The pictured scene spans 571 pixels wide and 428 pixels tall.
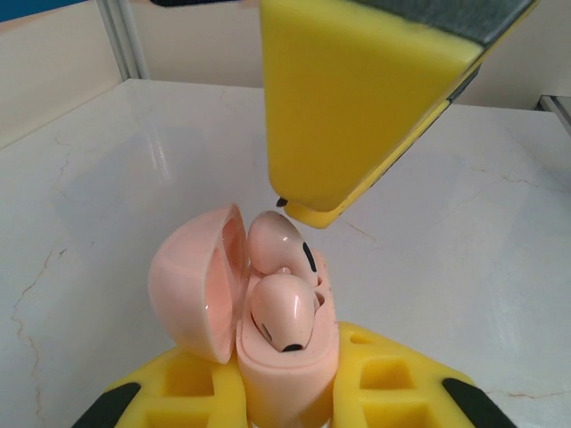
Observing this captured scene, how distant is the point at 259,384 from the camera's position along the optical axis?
63mm

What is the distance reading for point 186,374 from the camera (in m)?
0.07

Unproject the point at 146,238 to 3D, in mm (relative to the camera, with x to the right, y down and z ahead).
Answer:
(-128, 24, 320)

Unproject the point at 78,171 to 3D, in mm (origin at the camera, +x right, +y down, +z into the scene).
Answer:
(-246, -48, 413)

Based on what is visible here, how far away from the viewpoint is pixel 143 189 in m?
0.38

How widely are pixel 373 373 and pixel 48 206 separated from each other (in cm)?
39.8

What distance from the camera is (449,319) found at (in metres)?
0.24

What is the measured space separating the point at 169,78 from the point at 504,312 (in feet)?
2.27

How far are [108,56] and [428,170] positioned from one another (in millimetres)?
613

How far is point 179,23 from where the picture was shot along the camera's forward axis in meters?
0.63

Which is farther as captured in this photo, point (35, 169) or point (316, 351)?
point (35, 169)

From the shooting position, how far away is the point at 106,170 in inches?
16.27

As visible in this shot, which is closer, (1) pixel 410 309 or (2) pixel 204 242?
(2) pixel 204 242

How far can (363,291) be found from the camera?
26.6 centimetres

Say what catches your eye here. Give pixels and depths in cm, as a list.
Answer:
- pink charging case (287, 379): 6.1 cm
- lid (194, 283): 6.1 cm

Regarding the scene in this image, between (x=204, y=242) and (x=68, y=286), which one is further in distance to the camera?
(x=68, y=286)

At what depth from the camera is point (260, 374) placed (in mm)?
61

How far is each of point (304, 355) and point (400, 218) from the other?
0.933 ft
